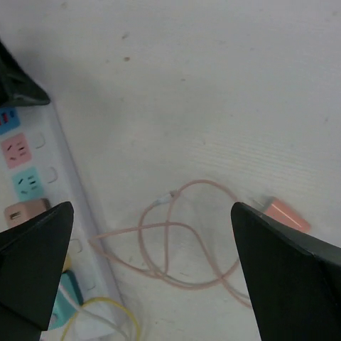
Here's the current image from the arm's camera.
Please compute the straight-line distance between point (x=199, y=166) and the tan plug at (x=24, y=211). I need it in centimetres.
About 18.6 centimetres.
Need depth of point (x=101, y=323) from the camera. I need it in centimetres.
Its depth is about 29.3 centimetres.
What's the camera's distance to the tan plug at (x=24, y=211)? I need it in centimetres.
It's 26.2 centimetres away.
